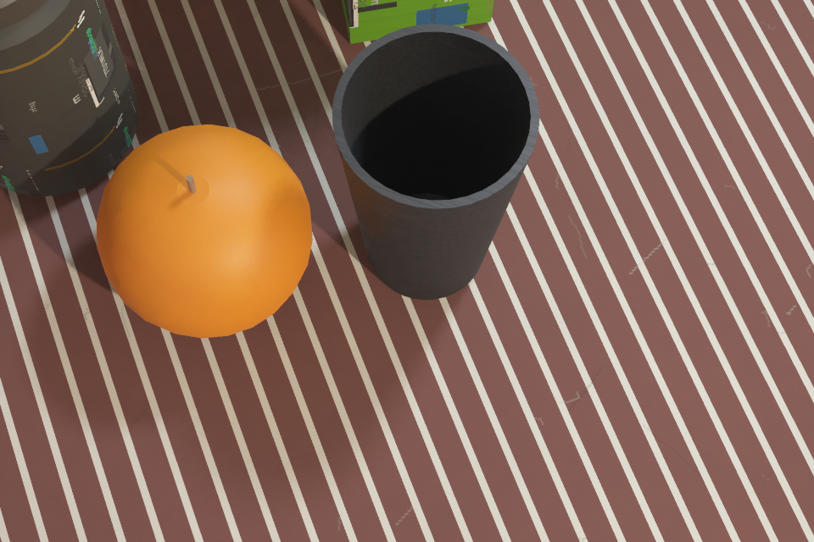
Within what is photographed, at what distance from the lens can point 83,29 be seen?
0.487 m

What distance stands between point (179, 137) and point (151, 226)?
0.038m

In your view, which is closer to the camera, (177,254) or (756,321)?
(177,254)

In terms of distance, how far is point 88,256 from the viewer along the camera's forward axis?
56.2 centimetres

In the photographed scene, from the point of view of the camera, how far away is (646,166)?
0.582 meters

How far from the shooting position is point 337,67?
596mm

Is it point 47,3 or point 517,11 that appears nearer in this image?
point 47,3

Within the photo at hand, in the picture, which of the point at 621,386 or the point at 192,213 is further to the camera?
the point at 621,386

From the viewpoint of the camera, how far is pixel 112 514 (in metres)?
0.524

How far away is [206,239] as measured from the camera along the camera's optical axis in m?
0.488

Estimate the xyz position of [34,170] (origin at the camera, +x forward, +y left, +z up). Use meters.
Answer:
(0.543, 0.146, 0.039)

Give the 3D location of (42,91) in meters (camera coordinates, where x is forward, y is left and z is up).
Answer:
(0.492, 0.130, 0.064)

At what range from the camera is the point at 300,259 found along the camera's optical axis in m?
0.515

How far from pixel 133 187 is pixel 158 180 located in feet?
0.034

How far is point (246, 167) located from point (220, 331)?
0.063 meters

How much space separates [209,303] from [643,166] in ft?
0.649

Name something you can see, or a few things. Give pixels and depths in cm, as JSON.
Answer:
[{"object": "cup", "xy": [433, 146], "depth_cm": 53.8}]

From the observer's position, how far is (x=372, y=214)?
1.570ft
